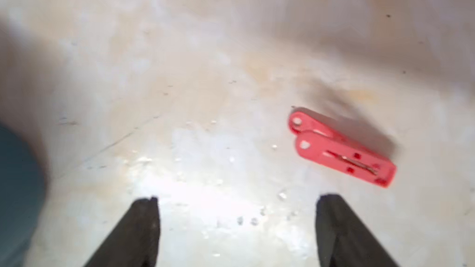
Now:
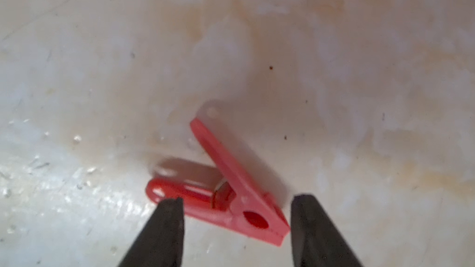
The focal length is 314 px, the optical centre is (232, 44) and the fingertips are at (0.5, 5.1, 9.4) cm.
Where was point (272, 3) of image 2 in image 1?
out of view
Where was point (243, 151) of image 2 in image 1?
[368, 82]
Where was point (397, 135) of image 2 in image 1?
out of view
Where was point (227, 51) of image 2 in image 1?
[352, 4]
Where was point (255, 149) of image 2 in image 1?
[378, 81]
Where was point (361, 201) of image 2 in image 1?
out of view
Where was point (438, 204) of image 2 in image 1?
out of view
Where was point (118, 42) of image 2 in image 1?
[277, 1]
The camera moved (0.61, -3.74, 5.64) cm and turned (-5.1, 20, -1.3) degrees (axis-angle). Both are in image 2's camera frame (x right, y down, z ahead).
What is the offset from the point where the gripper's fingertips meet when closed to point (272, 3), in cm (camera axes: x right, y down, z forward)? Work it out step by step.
Same point in image 1: out of view, so can't triangulate
Depth by eye ≈ 12.4 cm
Right of the camera = (x - centre x) * depth / focal length = (272 - 232) * 12.4 / 314 = 1.6 cm
Down from the camera = (y - centre y) * depth / focal length = (3 - 44) * 12.4 / 314 = -1.6 cm
Offset = (right, down, depth) - fingertips = (1.6, -1.6, 12.4) - (0.5, 5.1, 9.4) = (1.1, -6.7, 3.0) cm
Between the fingers? no
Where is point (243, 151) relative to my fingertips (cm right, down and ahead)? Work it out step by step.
Same point in image 1: (368, 82)
Lens distortion: small
With the camera's turn undone = (368, 82) rotated by (5.1, -20, 1.3) degrees = (250, 53)
Disparity in y = 53 - 151 = -98 px
Pixels from centre = 53 - 44 = 9 px
Depth = (focal length * move down - pixels from centre * move ahead) / disparity = (314 * (-3.74) - 9 * 5.64) / (-98) = (-1174.36 - 50.76) / (-98) = -1225.12 / (-98) = 12.5 cm
Right of the camera ≈ 0.4 cm
Down from the camera ≈ 3.9 cm
Offset = (right, down, depth) - fingertips = (0.4, 3.9, 12.5) - (0.5, 5.1, 9.4) = (-0.1, -1.2, 3.1) cm
Between the fingers? no
